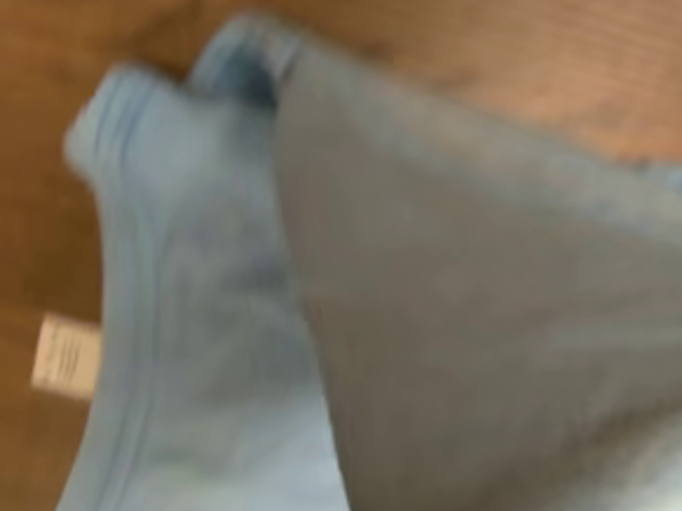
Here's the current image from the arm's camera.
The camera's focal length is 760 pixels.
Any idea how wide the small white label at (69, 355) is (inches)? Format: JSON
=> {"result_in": 1}
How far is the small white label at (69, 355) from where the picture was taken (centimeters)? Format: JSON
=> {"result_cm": 28}
